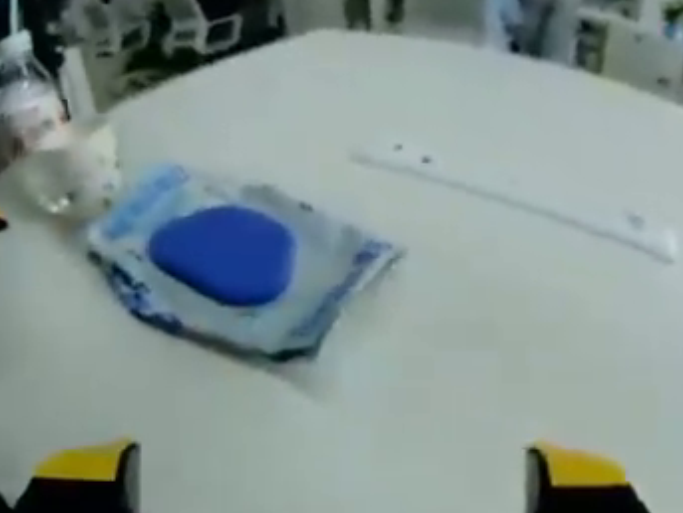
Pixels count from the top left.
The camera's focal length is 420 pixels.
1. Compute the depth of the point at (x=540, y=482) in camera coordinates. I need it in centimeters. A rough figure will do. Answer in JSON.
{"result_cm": 8}
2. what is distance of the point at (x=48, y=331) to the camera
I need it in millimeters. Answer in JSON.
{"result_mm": 226}
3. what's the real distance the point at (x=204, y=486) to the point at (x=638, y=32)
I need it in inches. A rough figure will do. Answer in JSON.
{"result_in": 121}
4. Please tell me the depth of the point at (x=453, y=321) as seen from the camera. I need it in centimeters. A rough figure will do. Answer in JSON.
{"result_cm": 23}
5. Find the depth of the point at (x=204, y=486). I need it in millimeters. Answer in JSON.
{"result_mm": 157}
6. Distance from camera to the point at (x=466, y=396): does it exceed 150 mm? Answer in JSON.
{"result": true}
